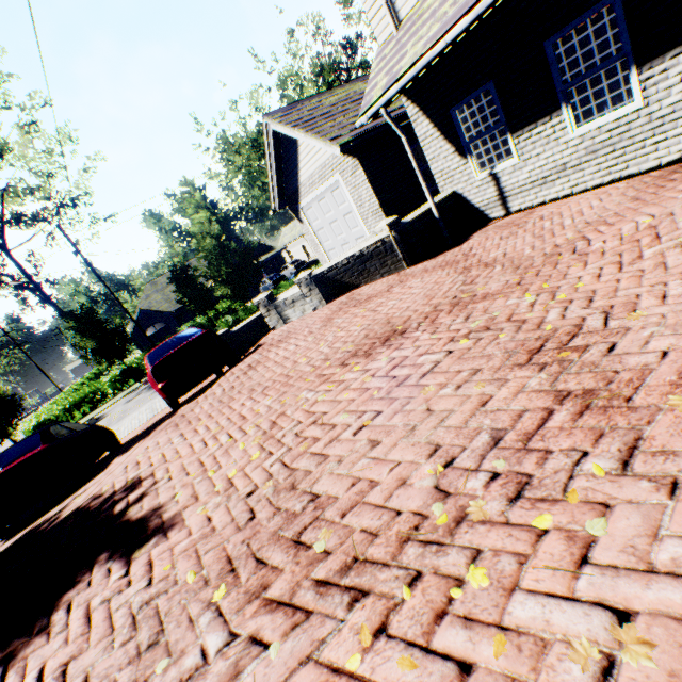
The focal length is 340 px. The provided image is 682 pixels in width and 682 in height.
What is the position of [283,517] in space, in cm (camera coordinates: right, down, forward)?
(-43, 133, 258)

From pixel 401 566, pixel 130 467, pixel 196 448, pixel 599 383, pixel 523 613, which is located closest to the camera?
pixel 523 613

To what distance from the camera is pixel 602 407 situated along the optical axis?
2139 mm

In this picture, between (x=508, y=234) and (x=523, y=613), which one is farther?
(x=508, y=234)

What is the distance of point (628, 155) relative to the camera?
5.73 m

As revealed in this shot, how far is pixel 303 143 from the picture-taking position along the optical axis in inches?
455

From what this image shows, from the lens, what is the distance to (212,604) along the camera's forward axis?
2.21 metres

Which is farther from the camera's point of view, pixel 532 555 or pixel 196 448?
pixel 196 448

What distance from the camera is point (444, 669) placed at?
1389 millimetres

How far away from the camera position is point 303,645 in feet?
5.65

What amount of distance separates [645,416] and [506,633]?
4.69 ft

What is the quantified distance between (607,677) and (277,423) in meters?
3.30

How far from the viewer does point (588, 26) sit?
5.38m

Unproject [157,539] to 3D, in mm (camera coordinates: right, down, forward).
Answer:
(-1734, 1875, 3217)

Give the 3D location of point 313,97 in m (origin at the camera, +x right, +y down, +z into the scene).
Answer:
(-0.97, -8.67, 12.15)

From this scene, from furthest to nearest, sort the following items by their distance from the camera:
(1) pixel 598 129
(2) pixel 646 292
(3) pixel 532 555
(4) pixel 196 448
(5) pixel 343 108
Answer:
1. (5) pixel 343 108
2. (1) pixel 598 129
3. (4) pixel 196 448
4. (2) pixel 646 292
5. (3) pixel 532 555

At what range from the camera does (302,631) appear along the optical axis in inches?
70.3

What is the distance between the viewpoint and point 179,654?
202 centimetres

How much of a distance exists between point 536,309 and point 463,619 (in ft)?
9.75

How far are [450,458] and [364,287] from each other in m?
5.87

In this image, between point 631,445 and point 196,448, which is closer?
point 631,445

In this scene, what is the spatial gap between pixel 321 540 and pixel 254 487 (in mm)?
1119

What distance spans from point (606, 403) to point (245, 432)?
3662 millimetres
